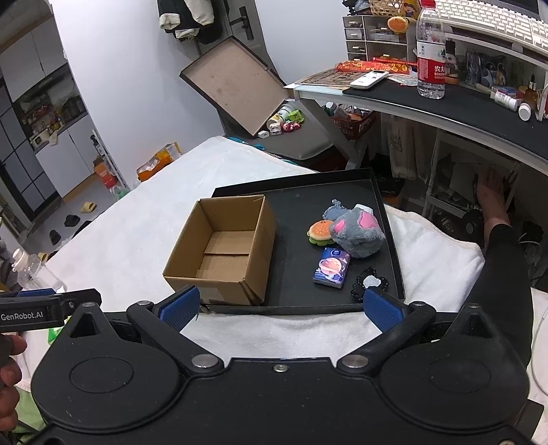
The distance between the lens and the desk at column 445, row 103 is 15.0 inches.
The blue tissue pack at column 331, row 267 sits 16.9 inches from the camera.
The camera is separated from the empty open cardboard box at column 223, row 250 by 20.5 inches.
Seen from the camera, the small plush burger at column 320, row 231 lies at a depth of 18.9 inches.
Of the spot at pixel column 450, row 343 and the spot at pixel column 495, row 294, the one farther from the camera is the spot at pixel column 495, row 294.
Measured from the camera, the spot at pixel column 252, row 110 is 38.3 inches away.
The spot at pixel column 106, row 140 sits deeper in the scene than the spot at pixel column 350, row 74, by 29.8 inches.
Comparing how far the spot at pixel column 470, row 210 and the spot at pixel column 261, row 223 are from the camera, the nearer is the spot at pixel column 261, row 223.
